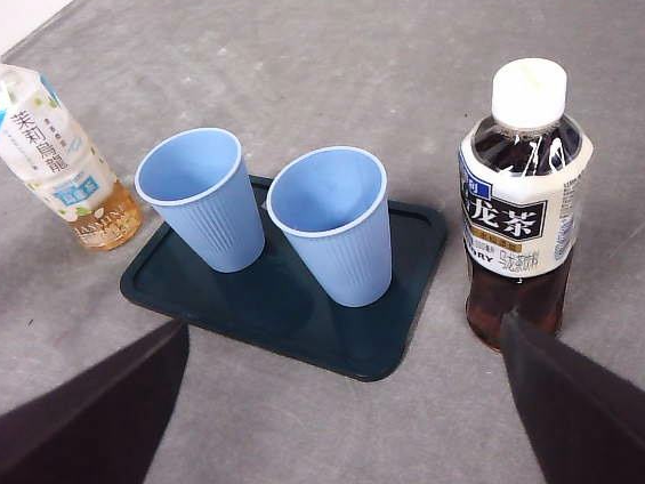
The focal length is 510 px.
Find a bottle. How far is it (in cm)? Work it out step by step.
Location: (22, 119)
Endpoints: (12, 171), (71, 117)
Apparent span = √((71 − 12)² + (171 − 117)²) = 80 px
Actual span ≈ 6.2 cm
Distance from the camera = focal length × actual span ÷ apparent span = 510 × 6.2 ÷ 80 = 39.5 cm
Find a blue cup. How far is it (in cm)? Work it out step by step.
Location: (192, 178)
Endpoints: (163, 140), (263, 244)
Apparent span = √((263 − 163)² + (244 − 140)²) = 144 px
Actual span ≈ 11.8 cm
Distance from the camera = focal length × actual span ÷ apparent span = 510 × 11.8 ÷ 144 = 41.8 cm
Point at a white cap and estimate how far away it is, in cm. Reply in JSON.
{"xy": [530, 85], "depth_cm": 22.4}
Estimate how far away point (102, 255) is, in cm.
49.4
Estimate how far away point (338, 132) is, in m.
0.544
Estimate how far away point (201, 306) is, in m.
0.428
